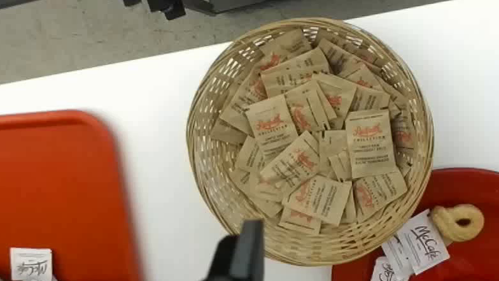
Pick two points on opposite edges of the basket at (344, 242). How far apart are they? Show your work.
Actual size ≈ 22.6 cm
Edges: (205, 76), (416, 204)
Apparent size = sqrt((416 - 205)^2 + (204 - 76)^2) = 247 px
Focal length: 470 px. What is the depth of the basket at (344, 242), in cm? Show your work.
Distance = focal length * actual size / apparent size = 470 * 22.6 / 247 = 43.0 cm
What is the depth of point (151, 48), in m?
1.42
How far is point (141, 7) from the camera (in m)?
1.40
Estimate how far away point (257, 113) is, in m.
0.45
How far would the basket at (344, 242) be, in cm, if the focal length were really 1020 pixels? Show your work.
Distance = focal length * actual size / apparent size = 1020 * 22.6 / 247 = 93.3 cm
